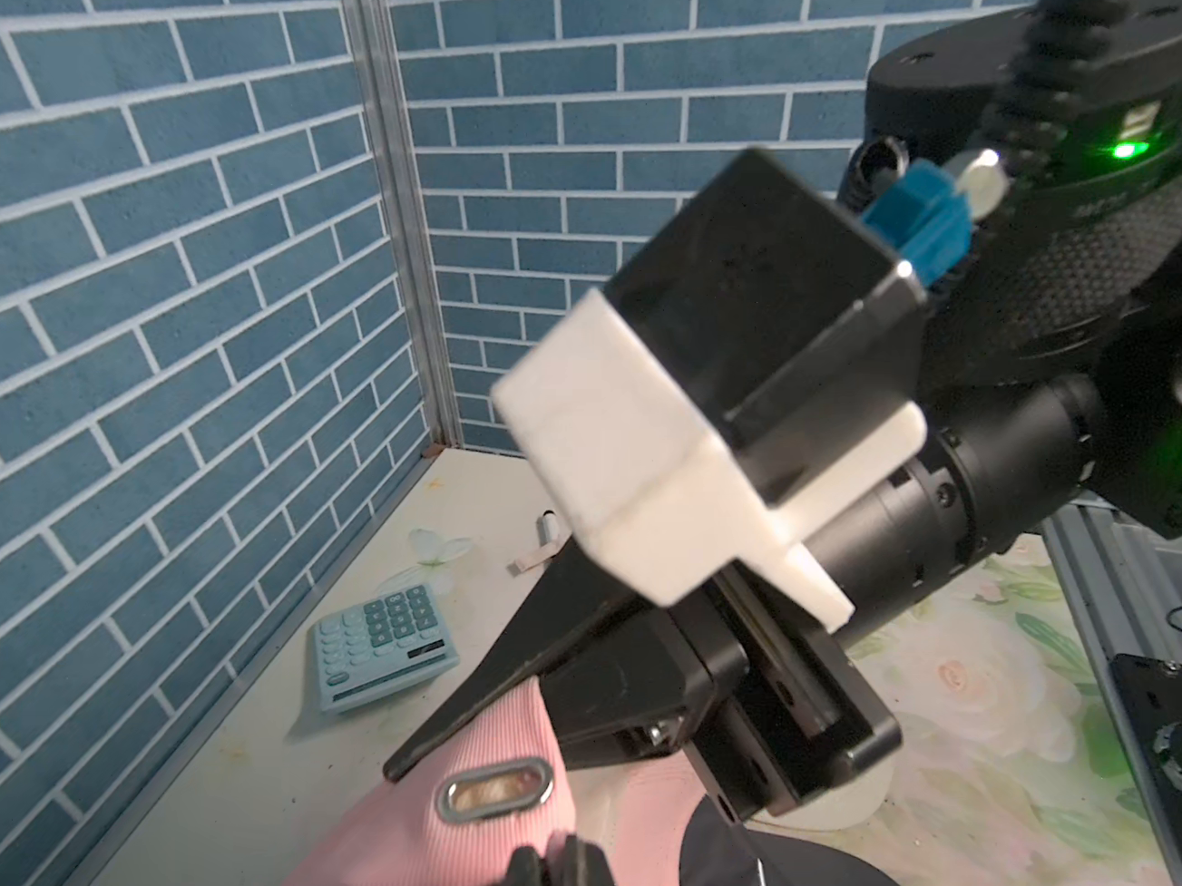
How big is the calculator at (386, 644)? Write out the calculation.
Actual size ≈ 11.5 cm
Edges: (318, 670), (443, 623)
Apparent size = √((443 - 318)² + (670 - 623)²) = 134 px
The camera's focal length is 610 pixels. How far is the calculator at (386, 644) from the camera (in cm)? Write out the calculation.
Distance from the camera = focal length · actual size / apparent size = 610 · 11.5 / 134 = 52.4 cm
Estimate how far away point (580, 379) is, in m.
0.079
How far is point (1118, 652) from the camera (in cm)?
52.9
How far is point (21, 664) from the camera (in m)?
0.412
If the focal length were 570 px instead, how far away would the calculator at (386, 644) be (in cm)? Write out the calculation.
Distance from the camera = focal length · actual size / apparent size = 570 · 11.5 / 134 = 48.9 cm
